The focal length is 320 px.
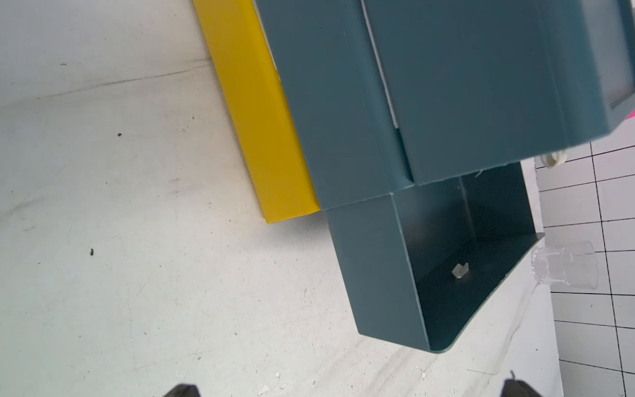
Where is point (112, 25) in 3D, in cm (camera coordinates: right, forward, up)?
(-13.4, 22.3, 10.6)

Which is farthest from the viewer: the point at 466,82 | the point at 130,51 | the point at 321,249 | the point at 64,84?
the point at 321,249

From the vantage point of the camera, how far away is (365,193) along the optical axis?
6.55 inches

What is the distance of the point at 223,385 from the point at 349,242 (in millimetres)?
138

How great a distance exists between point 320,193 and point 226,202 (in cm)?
9.0

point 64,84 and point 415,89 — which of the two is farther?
point 64,84

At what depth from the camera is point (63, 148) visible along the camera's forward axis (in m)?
0.196

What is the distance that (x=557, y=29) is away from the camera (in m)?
0.094

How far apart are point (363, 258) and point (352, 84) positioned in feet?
0.300

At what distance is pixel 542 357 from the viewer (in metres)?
0.587

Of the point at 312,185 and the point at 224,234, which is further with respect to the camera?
the point at 224,234

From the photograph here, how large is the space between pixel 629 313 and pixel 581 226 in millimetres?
174

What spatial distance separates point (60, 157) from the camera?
19.5 cm

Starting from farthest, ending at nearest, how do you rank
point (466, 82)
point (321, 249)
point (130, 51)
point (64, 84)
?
point (321, 249) > point (130, 51) > point (64, 84) > point (466, 82)

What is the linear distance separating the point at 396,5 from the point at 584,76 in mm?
73

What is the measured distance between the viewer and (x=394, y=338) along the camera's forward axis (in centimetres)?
18.3

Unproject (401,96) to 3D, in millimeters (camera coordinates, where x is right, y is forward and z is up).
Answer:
(38, 139, 41)

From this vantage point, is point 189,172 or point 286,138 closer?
point 286,138

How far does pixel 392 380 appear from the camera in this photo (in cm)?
33.5

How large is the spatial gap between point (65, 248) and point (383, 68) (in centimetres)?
19.6

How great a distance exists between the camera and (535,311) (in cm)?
59.7

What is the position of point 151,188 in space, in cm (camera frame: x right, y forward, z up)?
(-11.0, 22.1, 0.6)

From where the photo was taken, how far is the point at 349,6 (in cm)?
14.7
